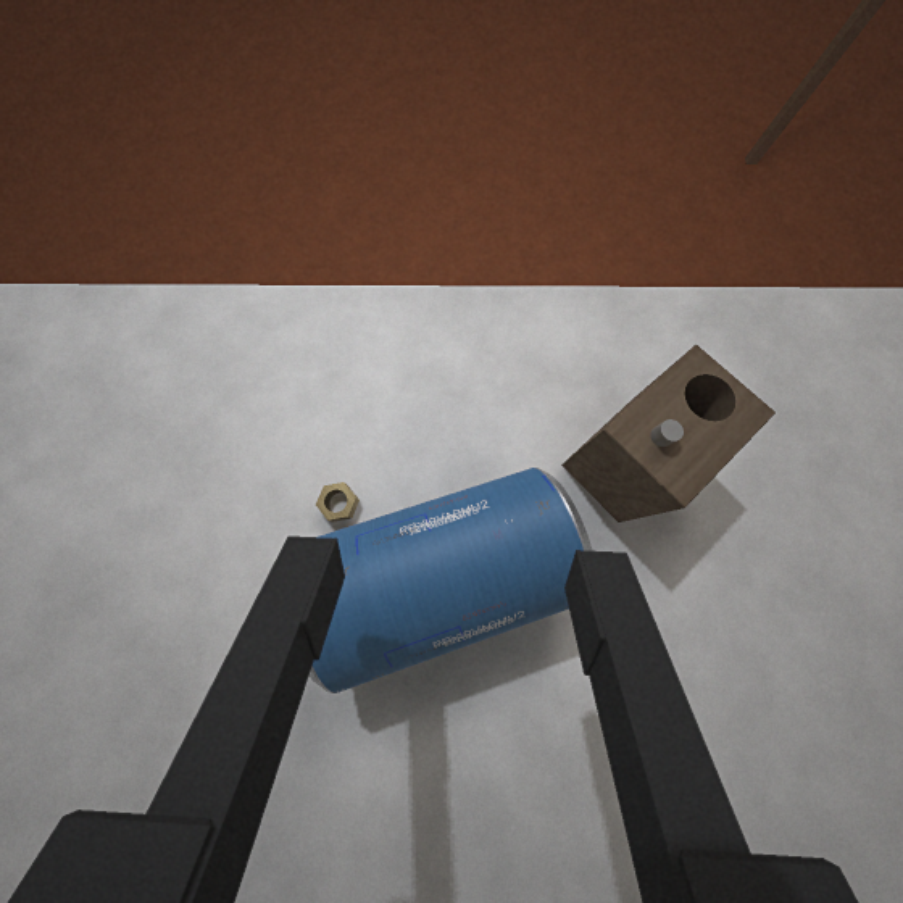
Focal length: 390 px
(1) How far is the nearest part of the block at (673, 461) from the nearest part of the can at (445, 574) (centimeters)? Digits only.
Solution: 2.4
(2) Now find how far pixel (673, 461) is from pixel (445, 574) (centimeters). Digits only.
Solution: 10.7
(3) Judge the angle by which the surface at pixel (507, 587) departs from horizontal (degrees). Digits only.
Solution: 23
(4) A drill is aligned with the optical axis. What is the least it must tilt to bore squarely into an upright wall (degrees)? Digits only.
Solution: 74
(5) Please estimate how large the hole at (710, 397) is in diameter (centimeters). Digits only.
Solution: 2.3
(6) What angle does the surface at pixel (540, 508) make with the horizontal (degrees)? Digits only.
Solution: 21
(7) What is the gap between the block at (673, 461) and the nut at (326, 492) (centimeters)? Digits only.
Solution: 11.9
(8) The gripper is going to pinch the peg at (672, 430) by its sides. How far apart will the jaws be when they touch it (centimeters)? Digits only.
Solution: 0.9
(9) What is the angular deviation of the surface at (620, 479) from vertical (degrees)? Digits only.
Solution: 0
